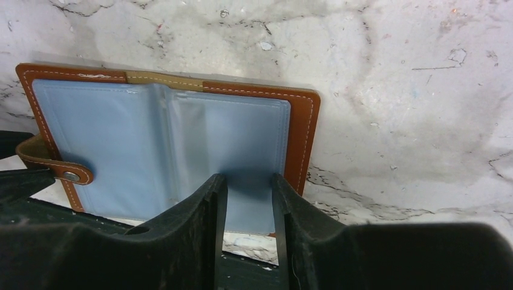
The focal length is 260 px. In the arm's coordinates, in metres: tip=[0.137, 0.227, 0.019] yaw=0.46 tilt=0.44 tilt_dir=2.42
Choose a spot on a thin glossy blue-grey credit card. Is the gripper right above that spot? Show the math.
Thin glossy blue-grey credit card: pixel (250, 214)
Where the gripper would land: (250, 176)
Offset right in the picture ≈ -0.002 m
Offset up in the picture ≈ -0.030 m
Picture right, in the arm's axes = (cos(yaw), sin(yaw)) = (cos(0.46), sin(0.46)) = (0.896, 0.444)
Picture up, in the arm's axes = (-sin(yaw), cos(yaw)) = (-0.444, 0.896)
Move = offset right × picture right + offset up × picture up = -0.002 × (0.896, 0.444) + (-0.030) × (-0.444, 0.896) = (0.012, -0.028) m
New position = tip + move = (0.137, 0.227) + (0.012, -0.028) = (0.149, 0.199) m
Length of the move = √(0.012² + (-0.028)²) = 0.030 m
Lined up (within 0.02 m)? 0.030 ≥ 0.02, so no
